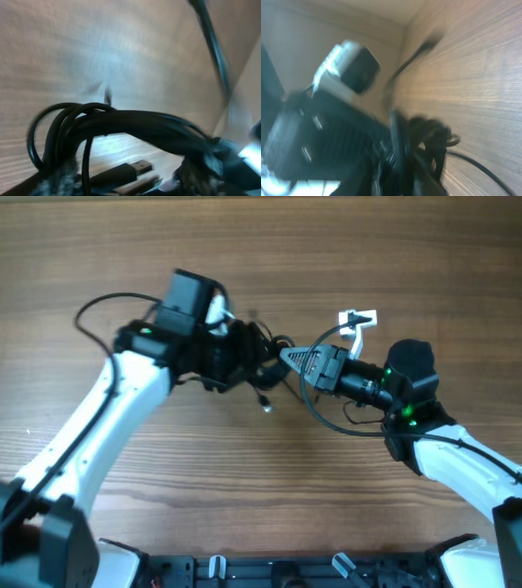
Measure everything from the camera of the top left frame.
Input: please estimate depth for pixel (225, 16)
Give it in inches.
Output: 17.3 inches.
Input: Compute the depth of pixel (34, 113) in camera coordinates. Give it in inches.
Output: Close to 8.5 inches.
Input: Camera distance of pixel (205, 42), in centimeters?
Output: 42.6 centimeters.
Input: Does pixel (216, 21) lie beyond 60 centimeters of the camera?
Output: nope
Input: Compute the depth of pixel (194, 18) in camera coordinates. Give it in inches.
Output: 14.1 inches or so.
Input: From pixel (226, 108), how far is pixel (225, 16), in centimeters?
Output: It comes to 46.1 centimeters.
